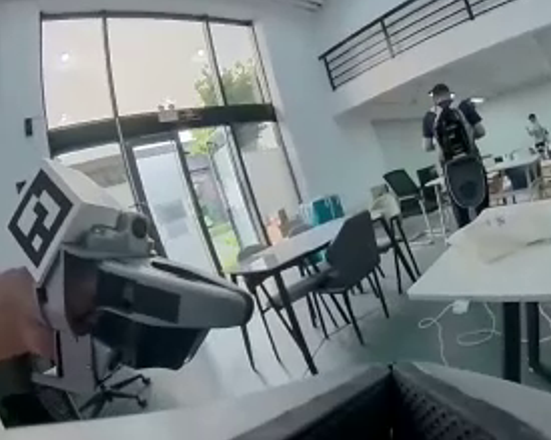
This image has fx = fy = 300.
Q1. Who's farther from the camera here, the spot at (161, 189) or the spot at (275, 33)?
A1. The spot at (275, 33)

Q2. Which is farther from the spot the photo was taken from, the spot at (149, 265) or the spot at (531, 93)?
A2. The spot at (531, 93)

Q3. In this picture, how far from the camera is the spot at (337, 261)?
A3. 1.71 metres

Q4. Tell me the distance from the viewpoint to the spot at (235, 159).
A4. 5.08 metres

